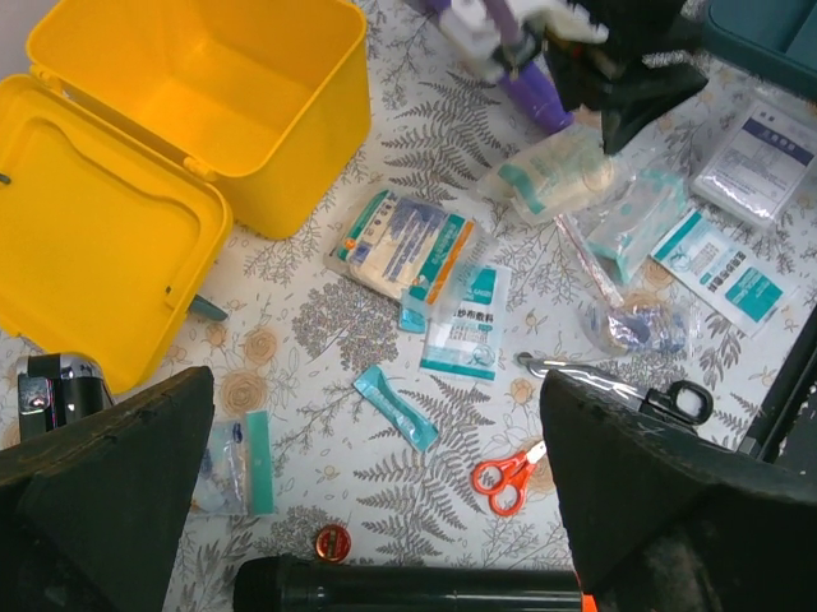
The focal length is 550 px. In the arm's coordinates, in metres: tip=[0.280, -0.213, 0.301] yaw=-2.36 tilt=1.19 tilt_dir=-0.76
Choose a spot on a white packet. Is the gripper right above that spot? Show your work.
White packet: at (757, 166)
Where the gripper would land: (401, 451)
Error right in the image ≈ 0.294 m
Error up in the image ≈ 0.222 m
Image right, in the arm's axes = (cos(yaw), sin(yaw)) = (cos(-2.36), sin(-2.36)) = (-0.710, -0.704)
Image up, in the arm's axes = (-sin(yaw), cos(yaw)) = (0.704, -0.710)
Move = error right × image right + error up × image up = 0.294 × (-0.710, -0.704) + 0.222 × (0.704, -0.710) = (-0.052, -0.365) m
Goal = tip + move = (0.280, -0.213) + (-0.052, -0.365) = (0.228, -0.578) m
Distance to move = √((-0.052)² + (-0.365)²) = 0.369 m
Lined up (within 0.02 m)? 0.369 ≥ 0.02, so no
